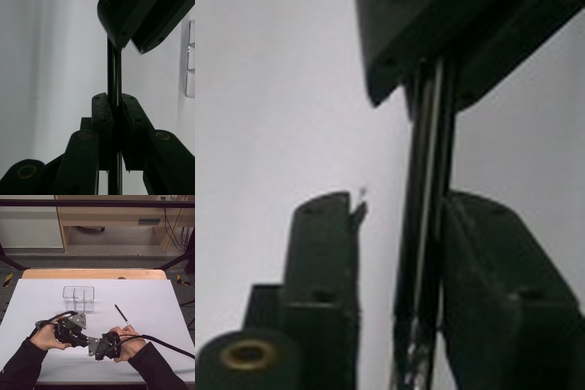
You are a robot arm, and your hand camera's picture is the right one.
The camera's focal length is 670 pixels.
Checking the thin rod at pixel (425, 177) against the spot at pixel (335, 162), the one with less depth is the thin rod at pixel (425, 177).
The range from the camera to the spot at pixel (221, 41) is 23.1 centimetres.
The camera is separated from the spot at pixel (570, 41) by 25.4 centimetres.
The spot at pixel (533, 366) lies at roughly 7.7 centimetres from the camera.
